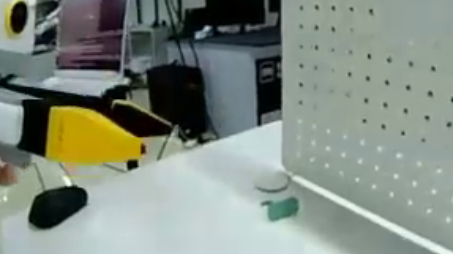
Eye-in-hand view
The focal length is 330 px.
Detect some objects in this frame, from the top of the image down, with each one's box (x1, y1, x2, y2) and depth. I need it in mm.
1. black computer mouse: [28, 186, 88, 229]; 393 mm
2. green plastic hook: [260, 197, 300, 221]; 414 mm

